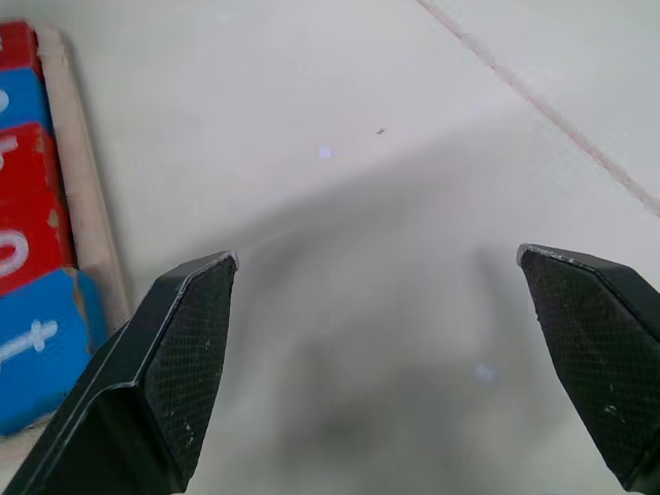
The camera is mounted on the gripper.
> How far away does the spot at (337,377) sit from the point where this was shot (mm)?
The spot at (337,377) lies at roughly 108 millimeters from the camera.
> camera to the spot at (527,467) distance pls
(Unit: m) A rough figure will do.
From the viewpoint of this photo, the spot at (527,467) is 0.10 meters away.
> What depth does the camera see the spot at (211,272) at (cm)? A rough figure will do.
From the viewpoint of this photo, the spot at (211,272) is 9 centimeters away.
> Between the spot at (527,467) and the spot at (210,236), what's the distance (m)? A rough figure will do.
Measured point to point, the spot at (527,467) and the spot at (210,236) are 0.11 meters apart.
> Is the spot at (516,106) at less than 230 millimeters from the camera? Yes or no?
Yes
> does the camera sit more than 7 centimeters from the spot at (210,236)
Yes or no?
Yes
